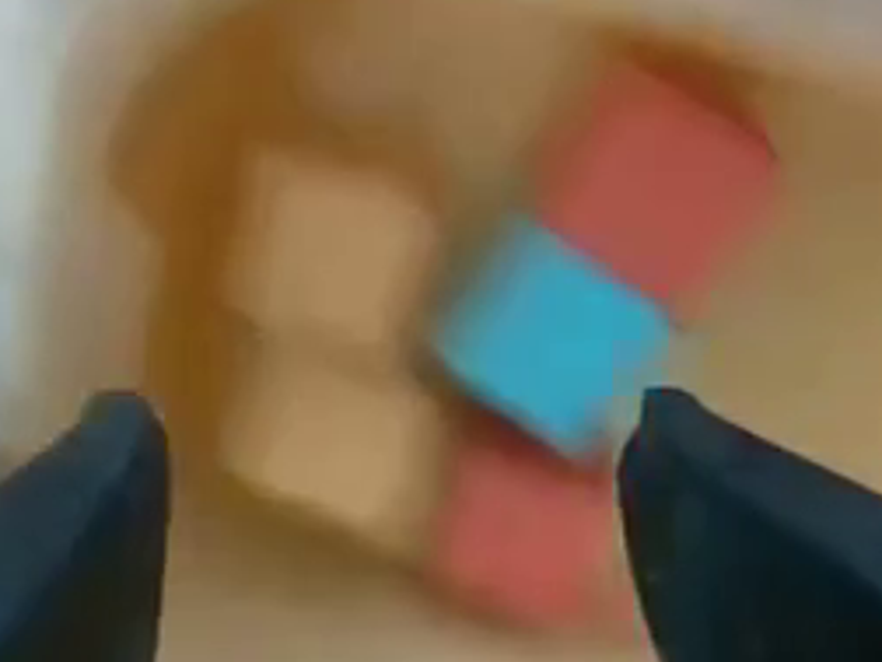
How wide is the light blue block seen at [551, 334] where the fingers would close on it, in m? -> roughly 0.032m
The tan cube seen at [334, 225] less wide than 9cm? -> yes
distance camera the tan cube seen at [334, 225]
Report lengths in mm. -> roughly 227mm
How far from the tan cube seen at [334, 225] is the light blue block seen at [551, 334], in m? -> roughly 0.051m
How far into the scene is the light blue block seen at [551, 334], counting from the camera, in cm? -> roughly 19.7cm
